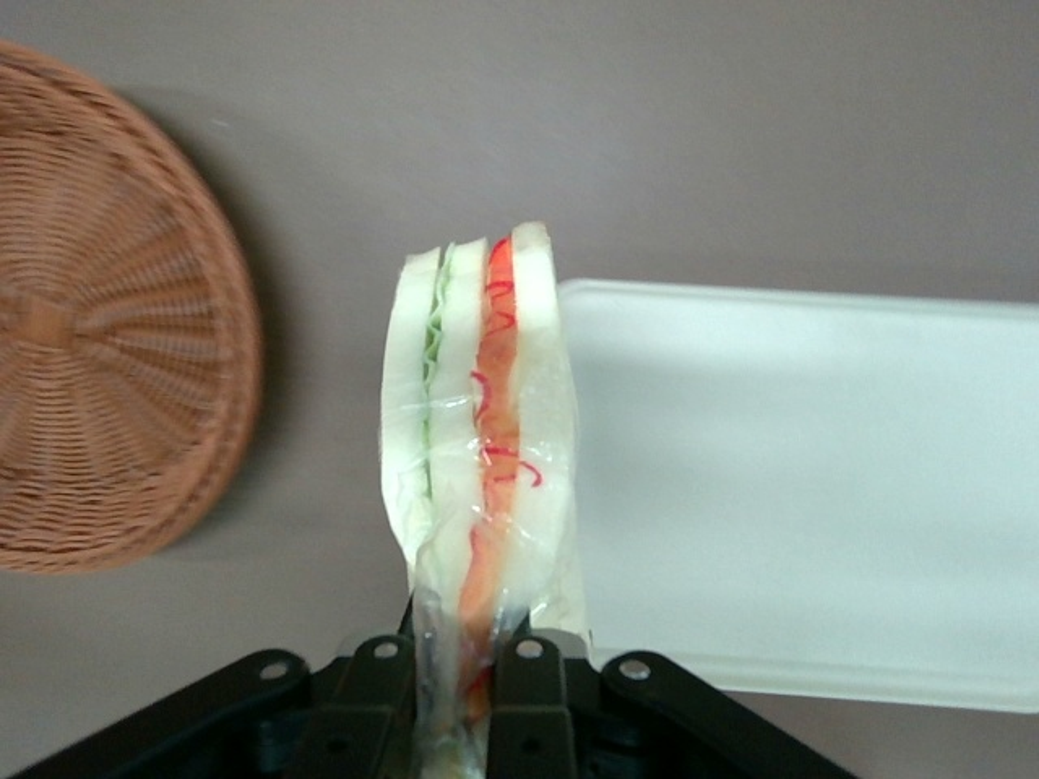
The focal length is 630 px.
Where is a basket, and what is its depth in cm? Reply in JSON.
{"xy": [98, 327], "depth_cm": 37.7}
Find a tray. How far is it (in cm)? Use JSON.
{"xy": [812, 487], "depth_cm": 39.4}
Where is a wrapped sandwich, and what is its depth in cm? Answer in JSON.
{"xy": [479, 469], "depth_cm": 13.7}
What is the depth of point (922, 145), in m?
0.346
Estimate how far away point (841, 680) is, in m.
0.424
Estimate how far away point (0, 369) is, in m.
0.389
